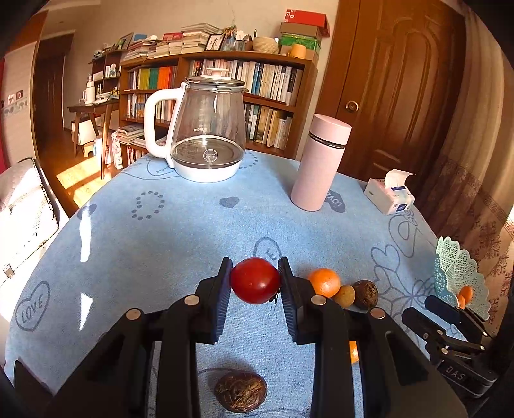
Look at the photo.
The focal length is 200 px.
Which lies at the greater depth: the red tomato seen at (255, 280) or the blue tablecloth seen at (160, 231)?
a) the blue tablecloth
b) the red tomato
a) the blue tablecloth
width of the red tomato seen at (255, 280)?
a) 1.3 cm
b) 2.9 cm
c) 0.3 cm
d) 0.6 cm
b) 2.9 cm
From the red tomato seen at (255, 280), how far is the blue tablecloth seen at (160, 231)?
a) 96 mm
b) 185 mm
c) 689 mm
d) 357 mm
b) 185 mm
